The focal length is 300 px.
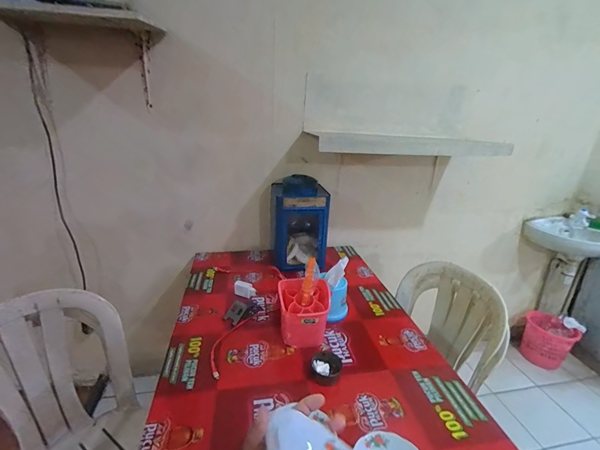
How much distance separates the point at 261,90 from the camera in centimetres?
136.8

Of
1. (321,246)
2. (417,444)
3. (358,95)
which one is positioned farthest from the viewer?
(358,95)

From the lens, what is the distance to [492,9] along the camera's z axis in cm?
145.6

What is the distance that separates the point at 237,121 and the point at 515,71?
4.831 ft

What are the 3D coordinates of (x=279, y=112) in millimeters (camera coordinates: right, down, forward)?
(-98, -530, 1408)

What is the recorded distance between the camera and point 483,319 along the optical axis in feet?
3.33

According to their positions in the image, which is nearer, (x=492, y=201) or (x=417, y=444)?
(x=417, y=444)

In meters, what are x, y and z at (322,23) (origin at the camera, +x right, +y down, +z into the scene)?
(0.105, -0.944, 1.399)

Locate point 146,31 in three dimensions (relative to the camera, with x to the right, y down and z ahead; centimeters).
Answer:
(-58.6, -74.0, 114.2)

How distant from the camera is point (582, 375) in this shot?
200.5 centimetres

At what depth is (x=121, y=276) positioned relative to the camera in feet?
5.00

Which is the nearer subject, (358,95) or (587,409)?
(358,95)

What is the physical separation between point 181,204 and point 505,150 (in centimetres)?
145.4

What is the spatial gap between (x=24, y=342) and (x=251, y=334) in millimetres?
687

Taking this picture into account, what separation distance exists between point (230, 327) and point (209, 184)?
28.58 inches

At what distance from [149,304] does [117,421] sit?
2.138 feet

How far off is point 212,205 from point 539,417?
214.2 cm

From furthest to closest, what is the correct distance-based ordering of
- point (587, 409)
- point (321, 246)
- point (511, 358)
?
point (511, 358)
point (587, 409)
point (321, 246)

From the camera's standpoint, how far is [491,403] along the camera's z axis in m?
1.75

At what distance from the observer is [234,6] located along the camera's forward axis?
1171mm

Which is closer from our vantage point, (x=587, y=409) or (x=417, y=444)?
(x=417, y=444)

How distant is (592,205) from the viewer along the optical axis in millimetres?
1916

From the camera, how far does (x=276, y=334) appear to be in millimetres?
989
